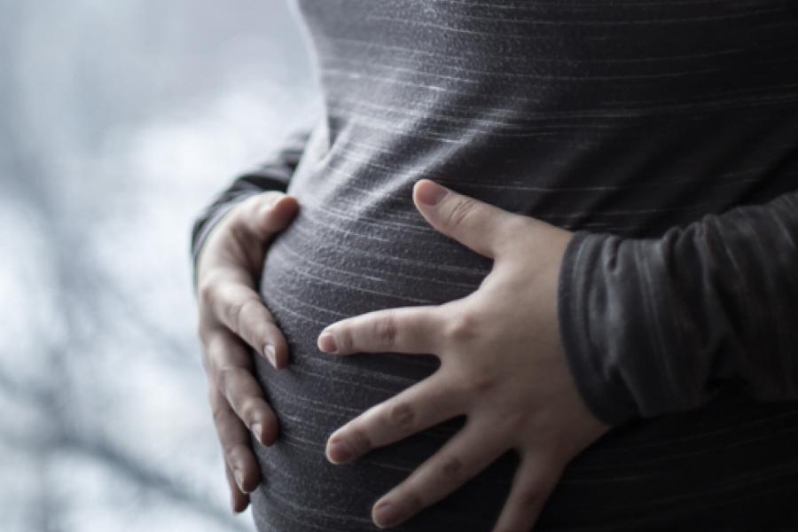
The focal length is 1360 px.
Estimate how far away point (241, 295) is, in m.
0.81
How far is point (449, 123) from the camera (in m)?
0.73
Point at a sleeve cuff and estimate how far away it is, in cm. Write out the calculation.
Pixel: (580, 334)
Edges: (571, 238), (606, 423)
Apparent span = sqrt((606 - 571)**2 + (423 - 238)**2) = 188 px
True span ~ 9.0 cm
Depth = focal length * true span / apparent span = 1360 * 9.0 / 188 = 65.1 cm
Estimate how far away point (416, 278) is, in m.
0.72
